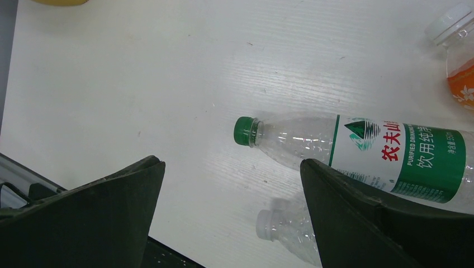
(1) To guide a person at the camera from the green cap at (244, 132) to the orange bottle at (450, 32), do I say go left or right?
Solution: Right.
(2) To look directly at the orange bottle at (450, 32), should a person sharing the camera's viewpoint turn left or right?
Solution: Right.
